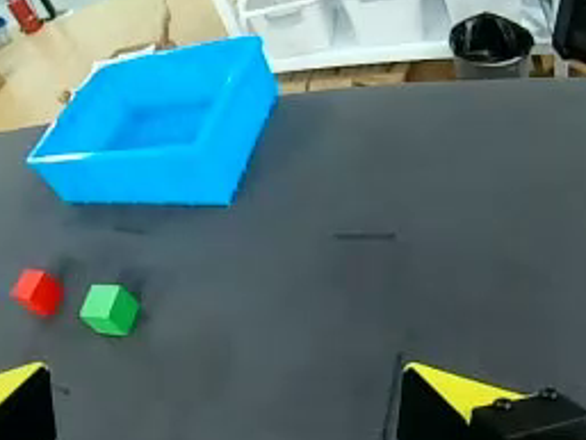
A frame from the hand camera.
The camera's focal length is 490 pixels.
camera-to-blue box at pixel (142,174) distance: 16.0 inches
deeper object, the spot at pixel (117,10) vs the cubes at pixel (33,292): the spot at pixel (117,10)
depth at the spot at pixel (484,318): 11.1 inches
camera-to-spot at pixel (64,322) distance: 15.0 inches
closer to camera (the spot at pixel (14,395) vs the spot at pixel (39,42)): the spot at pixel (14,395)
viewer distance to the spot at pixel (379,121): 16.8 inches
